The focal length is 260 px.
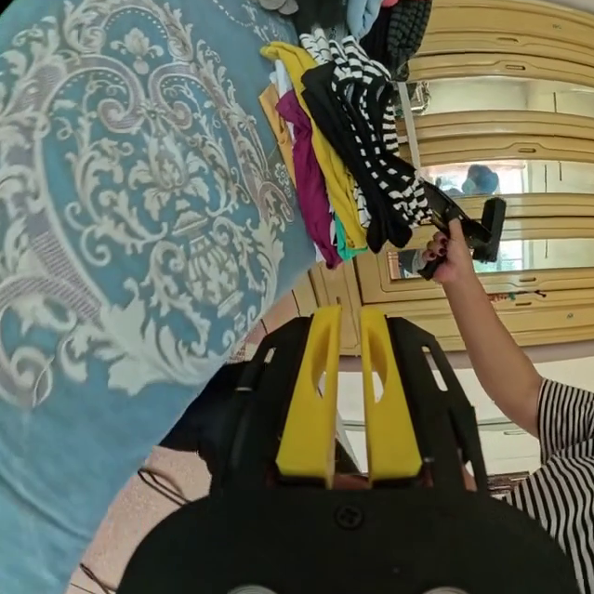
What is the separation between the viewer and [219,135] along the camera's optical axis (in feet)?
0.810

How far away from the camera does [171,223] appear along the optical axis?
0.197 m

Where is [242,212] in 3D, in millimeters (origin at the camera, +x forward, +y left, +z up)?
(270, 59, 88)

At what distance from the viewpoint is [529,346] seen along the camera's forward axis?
0.983m

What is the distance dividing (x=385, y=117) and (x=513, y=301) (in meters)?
1.095

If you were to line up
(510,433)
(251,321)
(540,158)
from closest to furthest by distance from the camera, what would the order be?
1. (251,321)
2. (540,158)
3. (510,433)

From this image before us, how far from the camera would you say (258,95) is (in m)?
0.307

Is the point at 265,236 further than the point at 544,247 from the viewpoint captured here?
No

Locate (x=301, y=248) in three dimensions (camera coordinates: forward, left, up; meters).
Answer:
(0.384, -0.006, 0.070)

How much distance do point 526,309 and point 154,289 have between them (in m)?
1.364

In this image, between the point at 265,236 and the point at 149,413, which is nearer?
the point at 149,413

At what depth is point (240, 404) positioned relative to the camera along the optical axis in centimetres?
8.0

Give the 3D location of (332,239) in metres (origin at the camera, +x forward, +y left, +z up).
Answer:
(0.403, -0.053, 0.090)

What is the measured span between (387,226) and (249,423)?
314mm

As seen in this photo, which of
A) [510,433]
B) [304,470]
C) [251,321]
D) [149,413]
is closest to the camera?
[304,470]

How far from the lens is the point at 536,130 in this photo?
1.966ft

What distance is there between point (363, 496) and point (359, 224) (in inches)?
13.59

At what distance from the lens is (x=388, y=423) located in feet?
0.219

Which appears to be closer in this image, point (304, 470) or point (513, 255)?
point (304, 470)

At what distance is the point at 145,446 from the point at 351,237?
0.342 m

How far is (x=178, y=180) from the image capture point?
0.204 metres

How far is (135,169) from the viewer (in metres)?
0.168

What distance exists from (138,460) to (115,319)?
0.324ft
